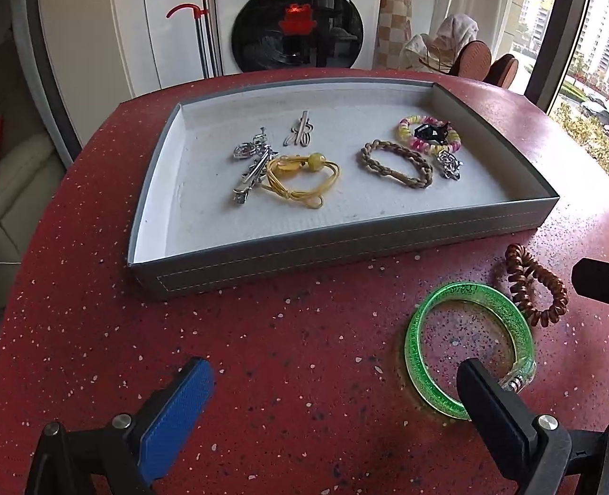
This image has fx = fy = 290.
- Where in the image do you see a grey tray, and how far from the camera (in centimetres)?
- (331, 249), 15.2 cm
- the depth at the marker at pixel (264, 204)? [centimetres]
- I can't see the marker here.
